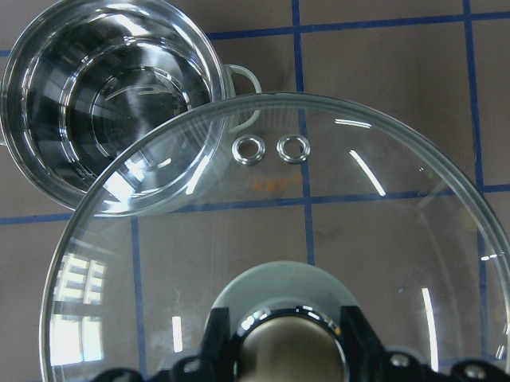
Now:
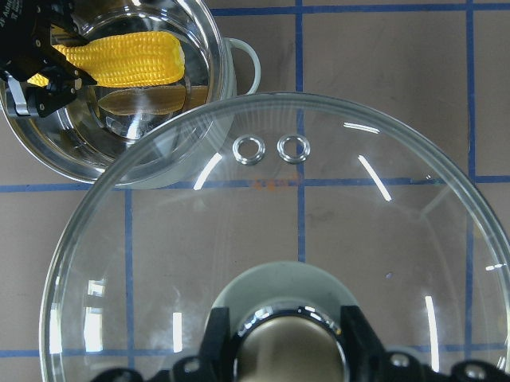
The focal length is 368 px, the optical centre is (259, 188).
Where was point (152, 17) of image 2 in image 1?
[152, 45]
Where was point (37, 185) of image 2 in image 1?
[44, 216]
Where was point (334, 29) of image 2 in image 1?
[333, 46]
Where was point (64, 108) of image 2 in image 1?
[69, 141]
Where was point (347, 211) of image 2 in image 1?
[355, 228]
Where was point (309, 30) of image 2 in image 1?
[308, 49]
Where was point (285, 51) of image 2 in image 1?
[285, 71]
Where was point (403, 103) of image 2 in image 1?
[406, 116]
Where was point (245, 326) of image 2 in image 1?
moved
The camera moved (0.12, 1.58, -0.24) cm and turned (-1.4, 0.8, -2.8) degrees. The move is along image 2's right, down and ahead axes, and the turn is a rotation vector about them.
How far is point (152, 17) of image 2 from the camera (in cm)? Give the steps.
Match in image 1: (152, 45)
Lens distortion: small
Corrected for the turn = (152, 45) rotated by (1.4, -0.8, 2.8) degrees = (153, 29)
Disparity in y = 29 - 17 = 12 px
Pixels from centre = 29 - 188 = -159 px
Depth = (focal length × move down - pixels from centre × move ahead) / disparity = (368 × 1.58 - (-159) × (-0.24)) / 12 = (581.44 - 38.16) / 12 = 543.28 / 12 = 45.3 cm
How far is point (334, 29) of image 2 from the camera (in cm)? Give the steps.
Match in image 1: (333, 46)
Lens distortion: small
Corrected for the turn = (333, 46) rotated by (1.4, -0.8, 2.8) degrees = (335, 40)
Disparity in y = 40 - 29 = 11 px
Pixels from centre = 40 - 188 = -148 px
Depth = (focal length × move down - pixels from centre × move ahead) / disparity = (368 × 1.58 - (-148) × (-0.24)) / 11 = (581.44 - 35.52) / 11 = 545.92 / 11 = 49.6 cm
